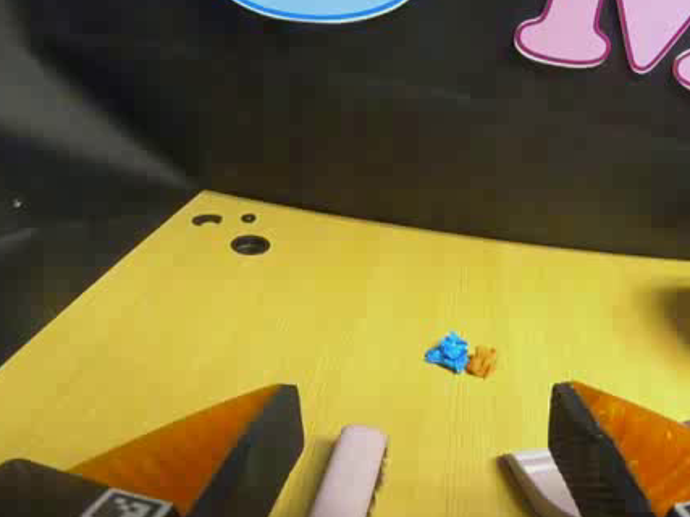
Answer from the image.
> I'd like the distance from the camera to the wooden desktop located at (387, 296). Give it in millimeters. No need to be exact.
617 mm
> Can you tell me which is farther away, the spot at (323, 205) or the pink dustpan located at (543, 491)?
the spot at (323, 205)
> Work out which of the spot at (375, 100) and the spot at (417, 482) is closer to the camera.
the spot at (417, 482)
